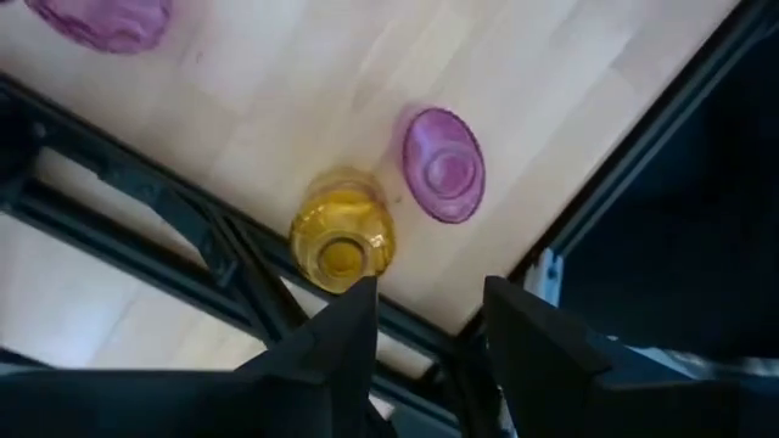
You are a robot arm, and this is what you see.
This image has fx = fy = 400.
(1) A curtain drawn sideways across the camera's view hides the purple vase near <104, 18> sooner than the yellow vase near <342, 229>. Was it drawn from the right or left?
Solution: left
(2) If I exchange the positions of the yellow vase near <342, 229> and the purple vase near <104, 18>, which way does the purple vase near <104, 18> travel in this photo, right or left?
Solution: right
